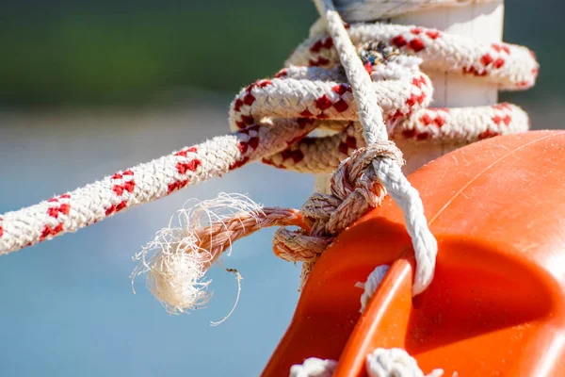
(1) Measure how far the rope end tassel at column 201, row 247 and the rope knot at column 337, row 204 are from each other.
Solution: 2.7 in or so.
(2) What distance separates the rope knot at column 337, row 204 from the camera?
Solution: About 18.0 in.
(3) The rope end tassel at column 201, row 247 vs the spot at pixel column 443, row 207, which is nearer the lens?
Solution: That's the spot at pixel column 443, row 207.
